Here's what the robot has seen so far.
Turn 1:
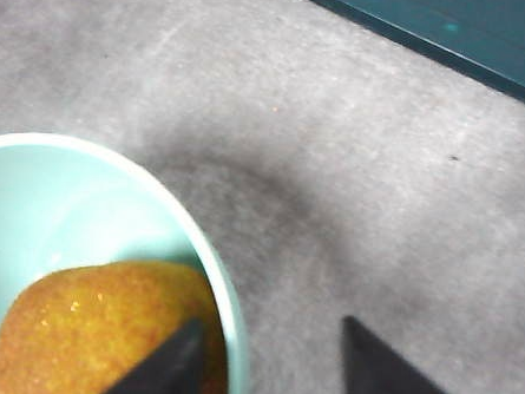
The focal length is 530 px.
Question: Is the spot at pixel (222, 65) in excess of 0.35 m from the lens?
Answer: No.

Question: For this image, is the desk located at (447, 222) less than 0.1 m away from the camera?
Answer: No.

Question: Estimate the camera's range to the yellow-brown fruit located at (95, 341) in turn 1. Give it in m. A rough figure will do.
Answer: 0.13 m.

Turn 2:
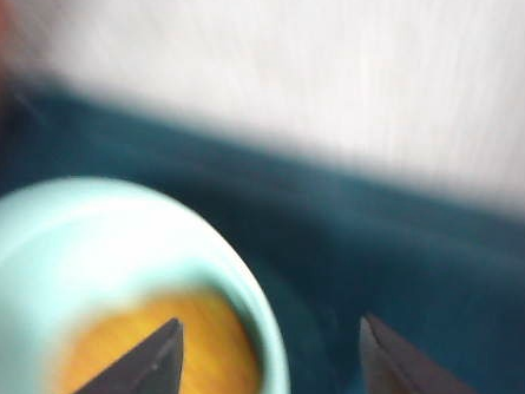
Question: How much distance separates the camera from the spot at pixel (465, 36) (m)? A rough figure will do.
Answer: 0.23 m.

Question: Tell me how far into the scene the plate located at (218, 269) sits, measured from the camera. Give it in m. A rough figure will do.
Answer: 0.20 m.

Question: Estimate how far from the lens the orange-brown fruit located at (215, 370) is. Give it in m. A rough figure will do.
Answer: 0.18 m.

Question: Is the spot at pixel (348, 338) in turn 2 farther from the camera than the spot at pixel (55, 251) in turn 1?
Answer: Yes.

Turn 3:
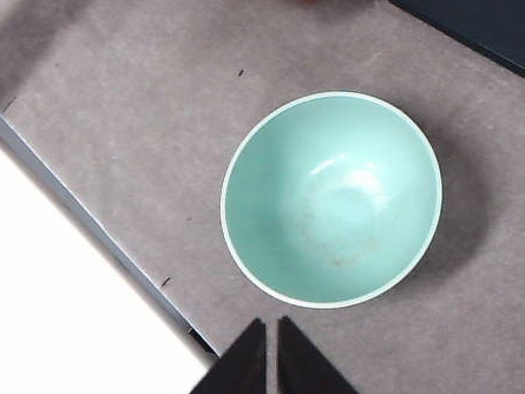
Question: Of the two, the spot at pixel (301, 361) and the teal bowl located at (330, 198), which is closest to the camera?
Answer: The spot at pixel (301, 361).

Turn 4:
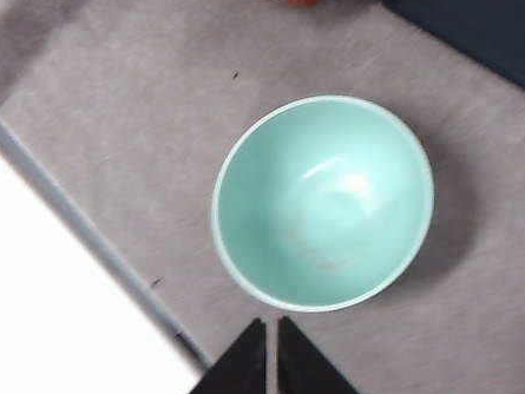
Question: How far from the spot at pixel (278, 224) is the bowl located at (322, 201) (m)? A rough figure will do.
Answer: 0.03 m.

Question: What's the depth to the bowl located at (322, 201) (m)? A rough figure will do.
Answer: 0.34 m.

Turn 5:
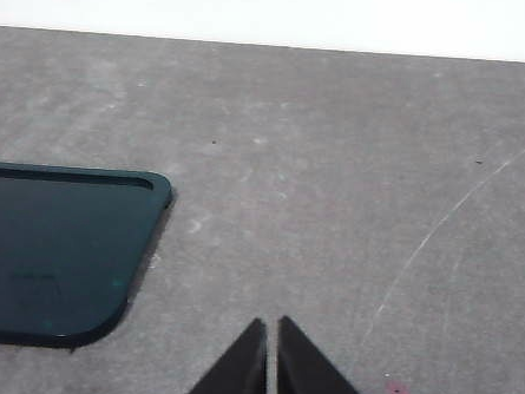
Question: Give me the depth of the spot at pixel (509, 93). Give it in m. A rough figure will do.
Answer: 0.59 m.

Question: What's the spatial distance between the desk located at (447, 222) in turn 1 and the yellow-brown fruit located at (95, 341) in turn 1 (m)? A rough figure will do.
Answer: 0.10 m.

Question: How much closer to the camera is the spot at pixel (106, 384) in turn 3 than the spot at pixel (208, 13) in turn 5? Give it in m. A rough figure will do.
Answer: 0.33 m.

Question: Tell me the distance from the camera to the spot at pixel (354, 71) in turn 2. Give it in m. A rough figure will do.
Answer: 0.24 m.

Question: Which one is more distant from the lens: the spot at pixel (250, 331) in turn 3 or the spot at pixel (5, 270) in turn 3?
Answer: The spot at pixel (5, 270) in turn 3.

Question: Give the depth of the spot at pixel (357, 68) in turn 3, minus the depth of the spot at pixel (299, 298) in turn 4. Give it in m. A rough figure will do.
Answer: 0.07 m.

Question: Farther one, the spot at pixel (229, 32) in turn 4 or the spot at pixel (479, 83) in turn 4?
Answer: The spot at pixel (229, 32) in turn 4.

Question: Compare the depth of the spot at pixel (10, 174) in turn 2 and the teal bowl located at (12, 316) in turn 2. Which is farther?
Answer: The spot at pixel (10, 174) in turn 2.

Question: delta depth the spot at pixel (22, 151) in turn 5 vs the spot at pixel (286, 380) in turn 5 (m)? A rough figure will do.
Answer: 0.33 m.

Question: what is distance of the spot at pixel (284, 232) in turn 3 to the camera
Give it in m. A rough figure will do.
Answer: 0.34 m.

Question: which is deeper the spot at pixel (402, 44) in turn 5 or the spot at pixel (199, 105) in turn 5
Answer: The spot at pixel (402, 44) in turn 5.

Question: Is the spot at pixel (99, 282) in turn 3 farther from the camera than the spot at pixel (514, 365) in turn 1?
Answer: Yes.

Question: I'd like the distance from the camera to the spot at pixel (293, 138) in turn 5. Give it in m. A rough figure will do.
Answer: 0.47 m.

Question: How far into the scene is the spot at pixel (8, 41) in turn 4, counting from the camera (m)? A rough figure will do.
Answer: 0.47 m.

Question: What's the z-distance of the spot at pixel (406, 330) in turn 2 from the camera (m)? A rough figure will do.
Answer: 0.20 m.

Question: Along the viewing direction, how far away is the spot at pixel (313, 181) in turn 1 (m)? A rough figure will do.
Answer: 0.17 m.

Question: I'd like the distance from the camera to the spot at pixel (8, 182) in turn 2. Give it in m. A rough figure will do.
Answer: 0.25 m.

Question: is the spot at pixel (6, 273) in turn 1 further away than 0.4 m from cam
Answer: No.

